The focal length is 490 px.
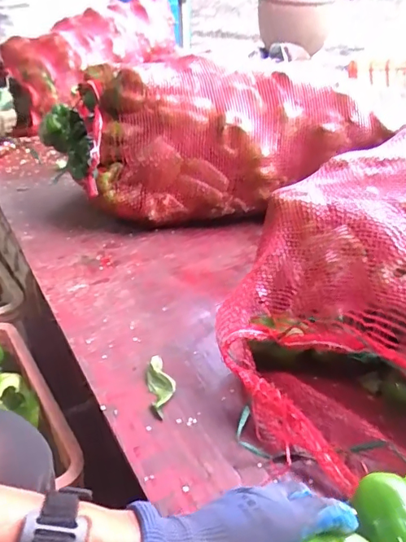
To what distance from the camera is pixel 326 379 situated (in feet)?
2.01

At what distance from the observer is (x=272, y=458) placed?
0.50 meters

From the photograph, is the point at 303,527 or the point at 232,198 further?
the point at 232,198

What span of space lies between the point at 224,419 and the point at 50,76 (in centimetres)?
128.6

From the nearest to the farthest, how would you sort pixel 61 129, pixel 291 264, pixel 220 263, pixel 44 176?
pixel 291 264 < pixel 220 263 < pixel 61 129 < pixel 44 176

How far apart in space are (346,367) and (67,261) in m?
0.48

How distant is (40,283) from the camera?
30.74 inches

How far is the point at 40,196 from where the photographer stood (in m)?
1.08

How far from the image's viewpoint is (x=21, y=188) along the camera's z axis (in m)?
1.12

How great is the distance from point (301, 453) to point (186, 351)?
0.20 m

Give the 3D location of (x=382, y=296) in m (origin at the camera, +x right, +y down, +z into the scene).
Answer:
(0.181, 0.026, 0.494)

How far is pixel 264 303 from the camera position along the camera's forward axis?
0.57 m

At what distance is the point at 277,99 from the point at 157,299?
1.447 feet

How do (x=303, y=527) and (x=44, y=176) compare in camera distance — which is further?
(x=44, y=176)

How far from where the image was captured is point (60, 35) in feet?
4.83

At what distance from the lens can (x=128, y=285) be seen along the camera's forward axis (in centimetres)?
78.2

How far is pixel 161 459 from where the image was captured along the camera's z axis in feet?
1.64

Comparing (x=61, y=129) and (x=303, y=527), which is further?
(x=61, y=129)

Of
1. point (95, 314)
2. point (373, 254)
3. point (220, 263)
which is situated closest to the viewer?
point (373, 254)

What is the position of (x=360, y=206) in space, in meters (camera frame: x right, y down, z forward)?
(0.182, -0.074, 0.570)

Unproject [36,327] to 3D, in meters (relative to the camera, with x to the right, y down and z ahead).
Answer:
(-0.312, 0.106, 0.922)

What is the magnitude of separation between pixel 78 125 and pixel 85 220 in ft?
0.64

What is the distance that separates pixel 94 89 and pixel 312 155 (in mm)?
420
